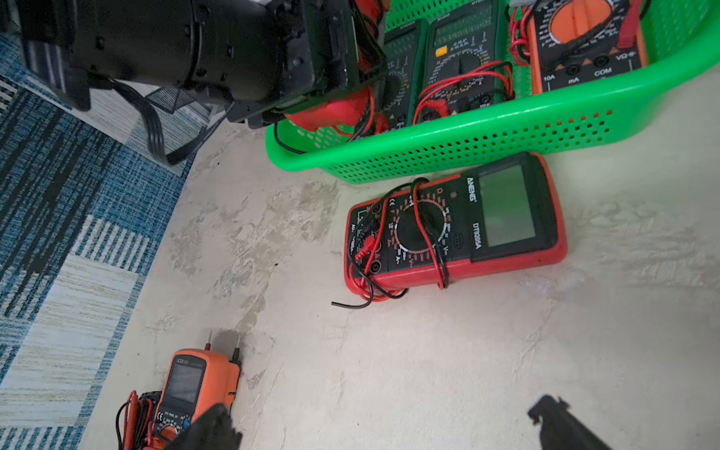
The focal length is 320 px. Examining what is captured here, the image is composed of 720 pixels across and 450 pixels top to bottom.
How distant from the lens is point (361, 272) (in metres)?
0.28

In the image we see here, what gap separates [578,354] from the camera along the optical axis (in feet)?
0.67

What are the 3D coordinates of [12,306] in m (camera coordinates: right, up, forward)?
(-0.537, -0.121, 0.531)

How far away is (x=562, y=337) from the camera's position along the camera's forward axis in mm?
213

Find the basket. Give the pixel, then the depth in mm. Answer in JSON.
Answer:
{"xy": [475, 133], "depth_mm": 225}

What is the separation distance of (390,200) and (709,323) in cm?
23.8

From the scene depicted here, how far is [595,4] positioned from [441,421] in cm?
33.5

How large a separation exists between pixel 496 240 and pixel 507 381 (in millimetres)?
98

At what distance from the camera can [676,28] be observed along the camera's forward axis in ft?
0.69

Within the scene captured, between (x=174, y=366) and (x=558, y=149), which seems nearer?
(x=558, y=149)

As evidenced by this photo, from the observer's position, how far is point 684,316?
18.1 centimetres

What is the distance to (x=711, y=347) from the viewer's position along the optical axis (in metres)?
0.17

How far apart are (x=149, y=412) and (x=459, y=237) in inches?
16.41

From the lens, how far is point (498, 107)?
210mm

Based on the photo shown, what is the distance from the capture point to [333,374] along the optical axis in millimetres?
308

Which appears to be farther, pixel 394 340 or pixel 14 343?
pixel 14 343

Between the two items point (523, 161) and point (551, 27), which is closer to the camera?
point (523, 161)

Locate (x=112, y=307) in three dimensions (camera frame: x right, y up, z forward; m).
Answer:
(-0.464, -0.147, 0.628)
